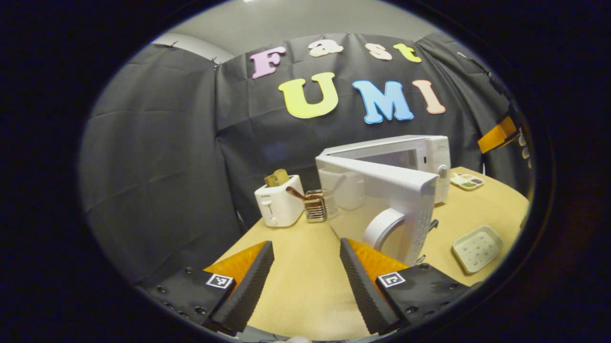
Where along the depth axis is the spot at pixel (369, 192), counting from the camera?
roughly 17.6cm
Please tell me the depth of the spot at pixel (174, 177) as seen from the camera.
roughly 56.6cm
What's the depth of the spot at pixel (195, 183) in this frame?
roughly 67.7cm
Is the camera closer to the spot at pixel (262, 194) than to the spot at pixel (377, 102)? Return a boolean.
true
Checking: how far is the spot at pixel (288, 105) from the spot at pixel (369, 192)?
roughly 80.1cm
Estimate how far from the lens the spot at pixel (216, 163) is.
roughly 81.5cm
